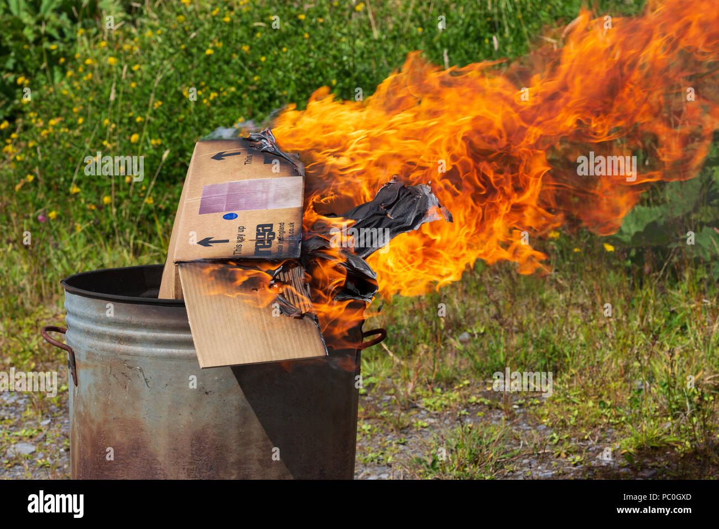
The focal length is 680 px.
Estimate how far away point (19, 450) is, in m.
4.117
